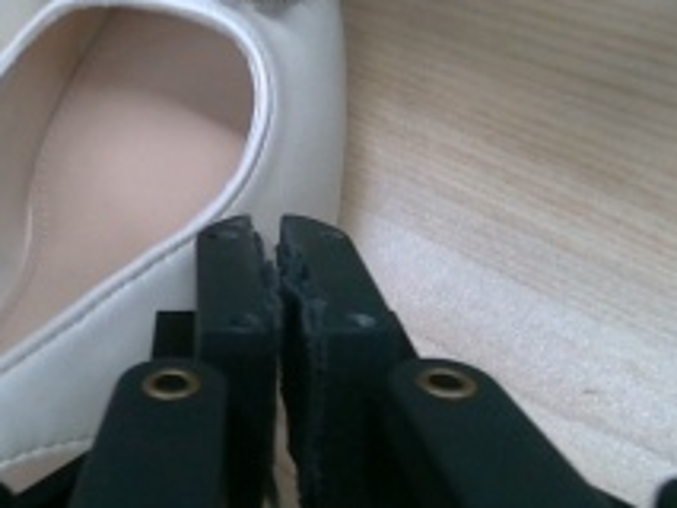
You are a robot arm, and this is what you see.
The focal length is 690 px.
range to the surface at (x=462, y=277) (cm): 14.5
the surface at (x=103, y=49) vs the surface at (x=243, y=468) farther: surface at (x=103, y=49)
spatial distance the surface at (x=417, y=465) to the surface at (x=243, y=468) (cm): 2.1
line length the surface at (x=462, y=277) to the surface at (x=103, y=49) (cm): 11.1
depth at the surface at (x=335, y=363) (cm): 7.7
